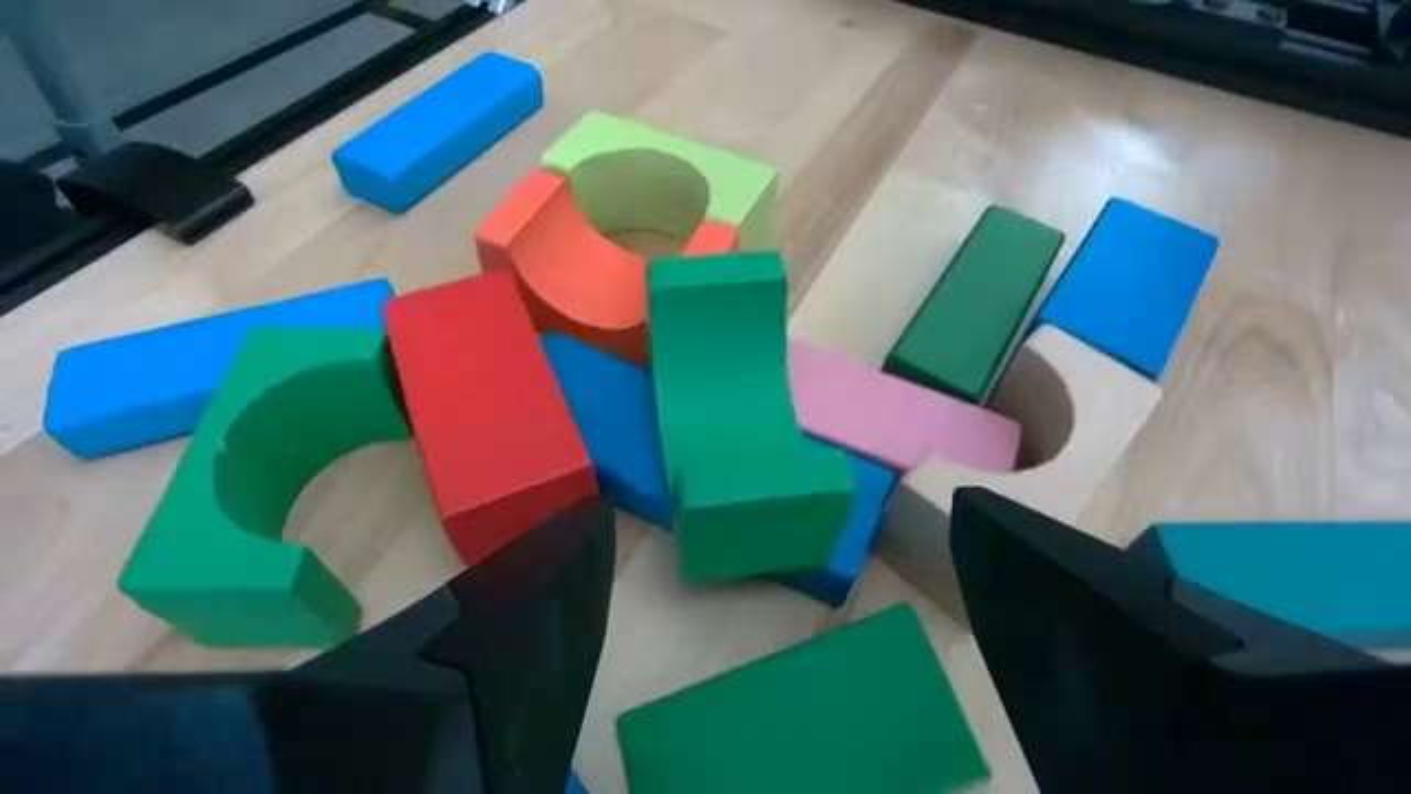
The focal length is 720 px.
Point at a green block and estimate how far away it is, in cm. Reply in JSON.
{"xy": [237, 585], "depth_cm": 11.7}
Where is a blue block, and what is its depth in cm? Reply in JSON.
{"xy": [404, 155], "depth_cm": 21.8}
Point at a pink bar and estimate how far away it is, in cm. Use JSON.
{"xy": [865, 409], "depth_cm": 16.5}
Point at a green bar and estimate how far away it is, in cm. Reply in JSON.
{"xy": [953, 349], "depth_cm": 17.5}
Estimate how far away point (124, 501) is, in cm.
15.7
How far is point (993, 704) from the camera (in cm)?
14.0
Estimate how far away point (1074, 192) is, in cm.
24.6
